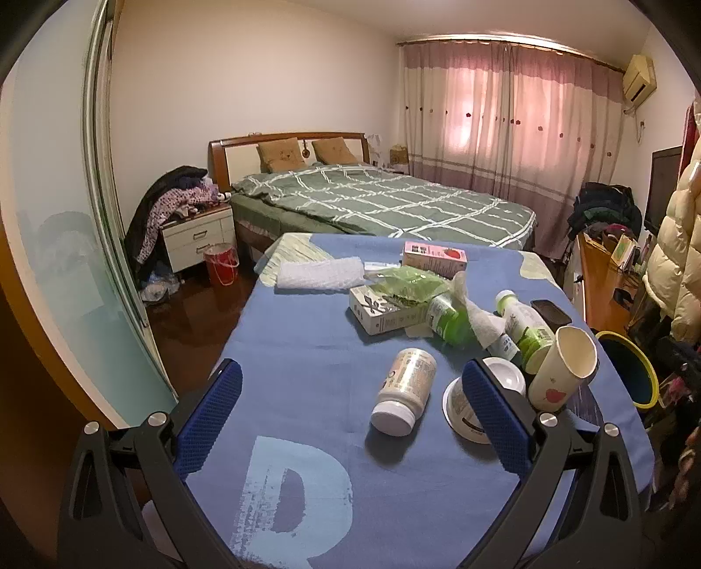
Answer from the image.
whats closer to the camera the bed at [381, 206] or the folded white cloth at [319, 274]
The folded white cloth
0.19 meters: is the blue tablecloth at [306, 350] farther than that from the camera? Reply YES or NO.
YES
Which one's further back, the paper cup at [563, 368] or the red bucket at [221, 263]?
The red bucket
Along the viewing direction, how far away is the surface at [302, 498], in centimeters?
About 17.2 centimeters
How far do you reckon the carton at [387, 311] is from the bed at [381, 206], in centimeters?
About 135.9 centimeters
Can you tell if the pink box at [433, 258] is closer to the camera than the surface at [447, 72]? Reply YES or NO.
YES
